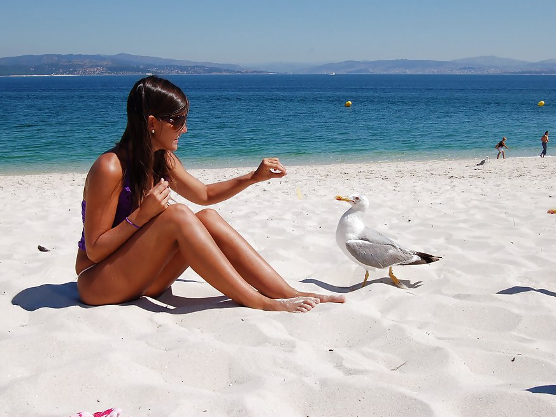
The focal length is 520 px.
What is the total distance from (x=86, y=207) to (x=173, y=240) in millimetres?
540

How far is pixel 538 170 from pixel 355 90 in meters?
70.0

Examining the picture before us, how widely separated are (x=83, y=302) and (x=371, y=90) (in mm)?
80416

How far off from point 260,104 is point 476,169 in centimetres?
3355

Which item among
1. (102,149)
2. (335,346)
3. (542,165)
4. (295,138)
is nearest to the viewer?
(335,346)

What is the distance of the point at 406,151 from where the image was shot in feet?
59.1

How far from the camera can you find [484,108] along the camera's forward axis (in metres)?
41.1

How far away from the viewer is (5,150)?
17.6 meters

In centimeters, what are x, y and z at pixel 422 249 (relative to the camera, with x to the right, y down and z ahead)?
(134, 38, 480)

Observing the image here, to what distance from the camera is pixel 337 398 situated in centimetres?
211

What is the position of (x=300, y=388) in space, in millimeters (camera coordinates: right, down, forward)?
(97, 761, 2190)

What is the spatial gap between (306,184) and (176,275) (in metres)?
6.49

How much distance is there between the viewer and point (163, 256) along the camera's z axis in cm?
310

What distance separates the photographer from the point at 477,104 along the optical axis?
153ft

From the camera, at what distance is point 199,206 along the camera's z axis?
7.46 m

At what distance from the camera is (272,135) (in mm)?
22429

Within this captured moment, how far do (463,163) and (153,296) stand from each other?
42.2 feet

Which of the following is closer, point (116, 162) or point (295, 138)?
point (116, 162)

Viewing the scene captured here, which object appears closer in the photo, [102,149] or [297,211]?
[297,211]

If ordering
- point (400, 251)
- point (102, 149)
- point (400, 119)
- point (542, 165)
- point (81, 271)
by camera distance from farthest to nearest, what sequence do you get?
point (400, 119), point (102, 149), point (542, 165), point (400, 251), point (81, 271)

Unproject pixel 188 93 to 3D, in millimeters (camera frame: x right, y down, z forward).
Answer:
(-11610, -14819, 66663)

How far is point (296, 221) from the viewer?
5994 millimetres

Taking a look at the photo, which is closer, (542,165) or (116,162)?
(116,162)
